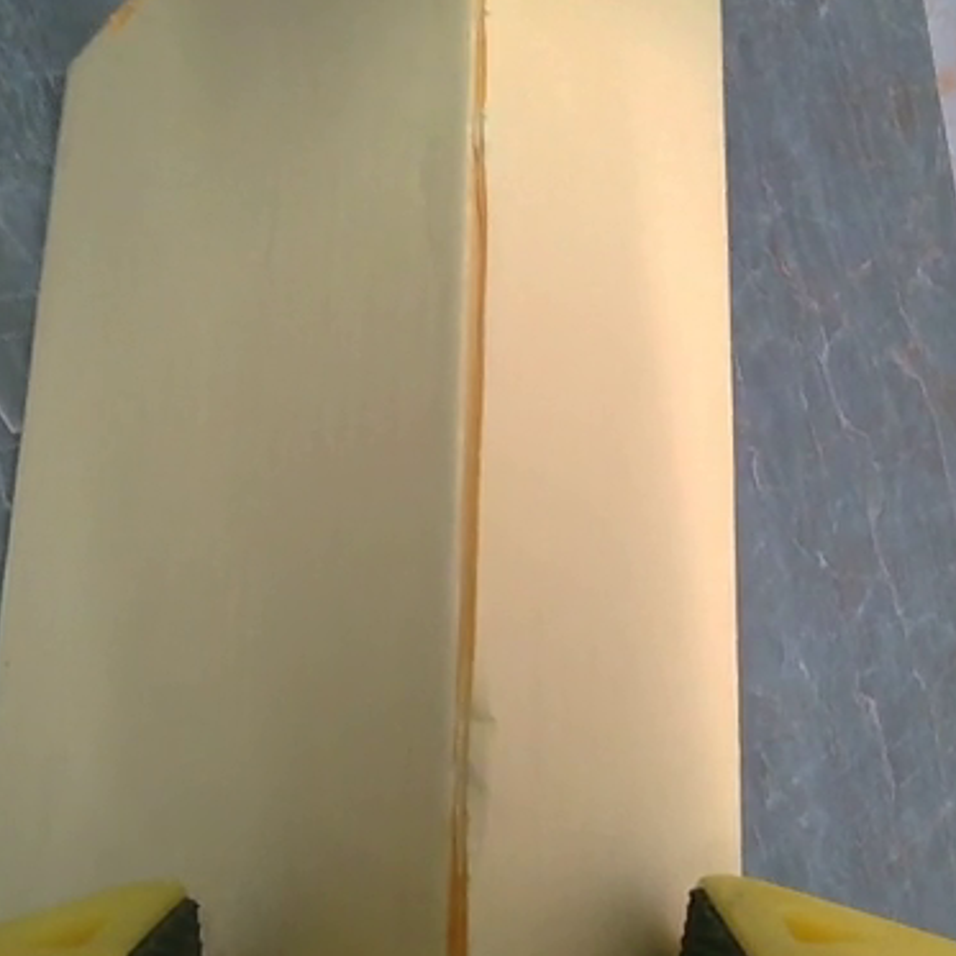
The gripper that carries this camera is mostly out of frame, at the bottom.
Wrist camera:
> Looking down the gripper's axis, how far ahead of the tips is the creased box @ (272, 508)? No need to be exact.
1 in
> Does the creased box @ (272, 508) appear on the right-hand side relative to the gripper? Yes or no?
No
